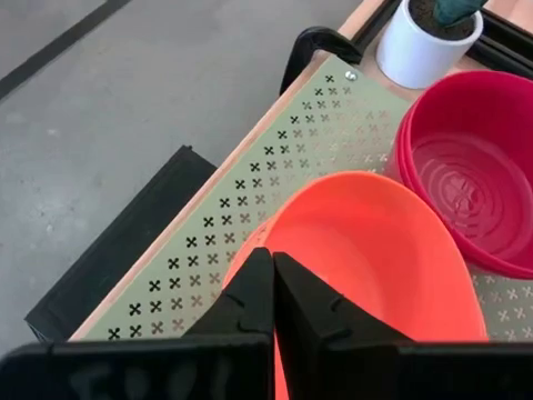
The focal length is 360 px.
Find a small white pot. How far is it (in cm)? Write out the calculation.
Location: (415, 57)
Endpoints: (391, 22), (457, 58)
Size in the image = sqrt((457 - 391)^2 + (58 - 22)^2) = 75 px
Real size: about 8.7 cm
Distance from the camera = focal length * real size / size in the image = 360 * 8.7 / 75 = 41.8 cm
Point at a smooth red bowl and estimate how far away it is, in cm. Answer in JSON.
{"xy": [495, 140], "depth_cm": 24.0}
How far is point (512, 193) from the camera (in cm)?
23.2
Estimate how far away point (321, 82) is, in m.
0.267
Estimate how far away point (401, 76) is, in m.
0.448
